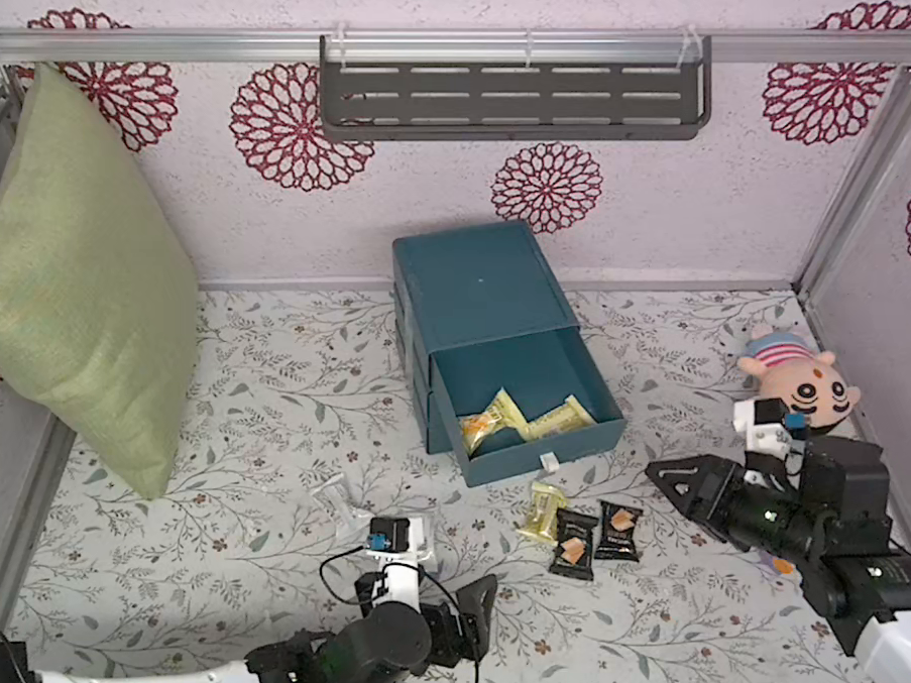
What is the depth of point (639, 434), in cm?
106.4
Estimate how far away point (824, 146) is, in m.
1.10
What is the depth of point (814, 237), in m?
1.21
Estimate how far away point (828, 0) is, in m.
0.94
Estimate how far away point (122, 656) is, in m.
0.87
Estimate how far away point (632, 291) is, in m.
1.24
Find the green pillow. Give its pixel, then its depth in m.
(103, 331), 0.865 m
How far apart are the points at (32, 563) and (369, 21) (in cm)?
80.5
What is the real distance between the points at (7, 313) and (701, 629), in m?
0.84
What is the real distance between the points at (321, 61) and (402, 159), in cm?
22.2
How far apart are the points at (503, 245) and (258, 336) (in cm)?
42.6
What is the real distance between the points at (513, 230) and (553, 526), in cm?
38.8
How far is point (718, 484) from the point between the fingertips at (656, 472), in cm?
10.9
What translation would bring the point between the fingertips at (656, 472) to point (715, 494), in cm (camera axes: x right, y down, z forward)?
2.1, 0.4, -10.8
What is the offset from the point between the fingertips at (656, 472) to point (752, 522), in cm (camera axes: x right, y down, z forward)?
5.2, 2.8, -11.5
